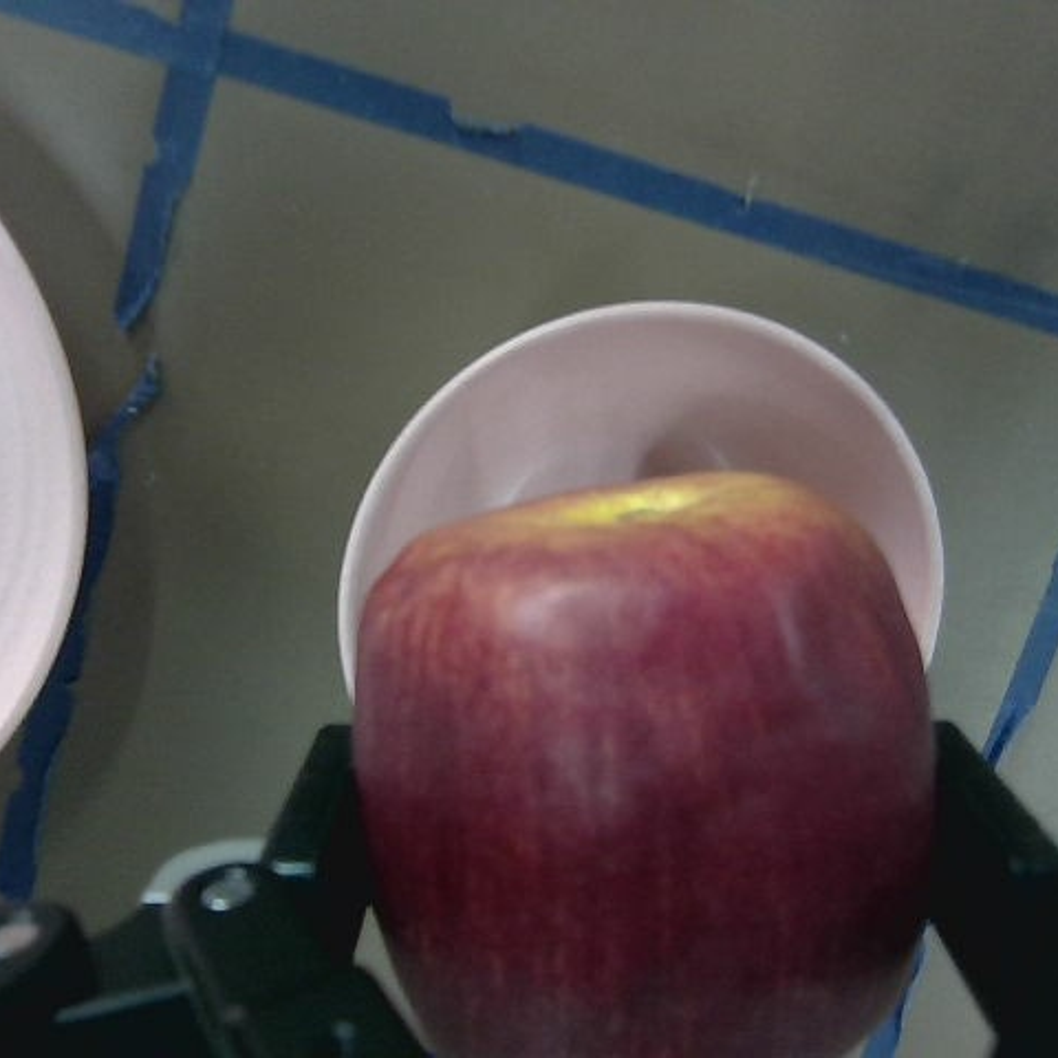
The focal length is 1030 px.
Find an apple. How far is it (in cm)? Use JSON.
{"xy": [642, 748], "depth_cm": 11.6}
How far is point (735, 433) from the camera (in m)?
0.233
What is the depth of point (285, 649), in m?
0.247
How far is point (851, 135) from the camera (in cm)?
23.8
